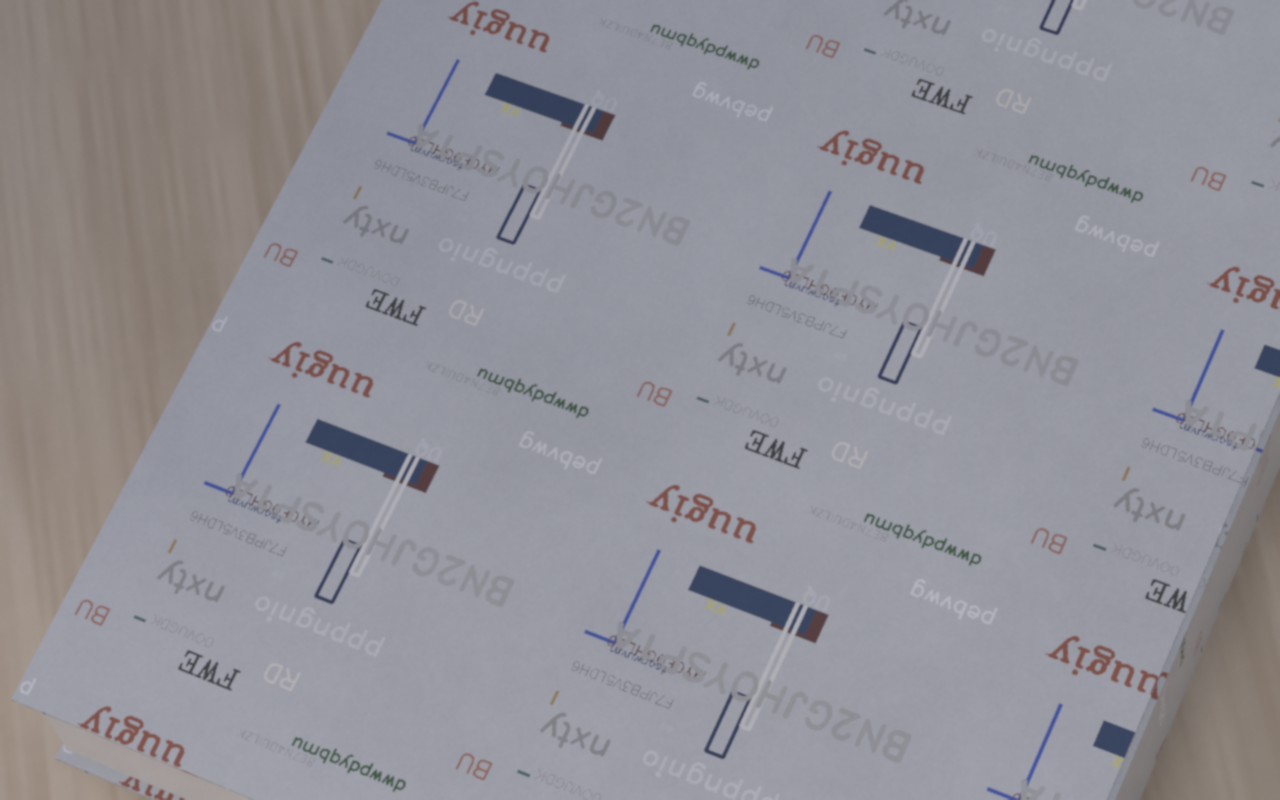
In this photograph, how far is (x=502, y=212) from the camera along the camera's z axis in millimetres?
659

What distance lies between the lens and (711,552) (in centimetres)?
63.0

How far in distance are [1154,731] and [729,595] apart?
0.069 metres

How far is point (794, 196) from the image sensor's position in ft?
2.146

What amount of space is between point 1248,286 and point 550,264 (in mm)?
112

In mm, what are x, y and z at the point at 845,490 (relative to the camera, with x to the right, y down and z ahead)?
(32, 14, 632)

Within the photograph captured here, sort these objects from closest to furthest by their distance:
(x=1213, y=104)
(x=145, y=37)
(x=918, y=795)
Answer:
(x=918, y=795) → (x=1213, y=104) → (x=145, y=37)

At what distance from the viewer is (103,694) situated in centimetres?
63.2

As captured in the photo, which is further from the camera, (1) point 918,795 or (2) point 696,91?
(2) point 696,91

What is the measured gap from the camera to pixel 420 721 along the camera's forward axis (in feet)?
2.048

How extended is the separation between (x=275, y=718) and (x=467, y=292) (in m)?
0.077

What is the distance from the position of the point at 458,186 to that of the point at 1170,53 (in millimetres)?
118

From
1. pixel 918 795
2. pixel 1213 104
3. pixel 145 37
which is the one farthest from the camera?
pixel 145 37

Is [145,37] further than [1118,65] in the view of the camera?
Yes

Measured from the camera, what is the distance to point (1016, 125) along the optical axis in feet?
2.149

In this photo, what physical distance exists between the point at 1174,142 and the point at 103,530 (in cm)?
18.2

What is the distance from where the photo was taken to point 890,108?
659 mm

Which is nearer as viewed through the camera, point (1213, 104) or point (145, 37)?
point (1213, 104)

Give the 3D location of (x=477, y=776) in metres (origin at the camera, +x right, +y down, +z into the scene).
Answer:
(-0.025, 0.058, 0.620)

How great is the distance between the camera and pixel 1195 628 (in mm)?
627

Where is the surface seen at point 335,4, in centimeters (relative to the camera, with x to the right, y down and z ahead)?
(-5.4, -7.0, 71.2)

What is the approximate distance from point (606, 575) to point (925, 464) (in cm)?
5.3

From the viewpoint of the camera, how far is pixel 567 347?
0.648 m
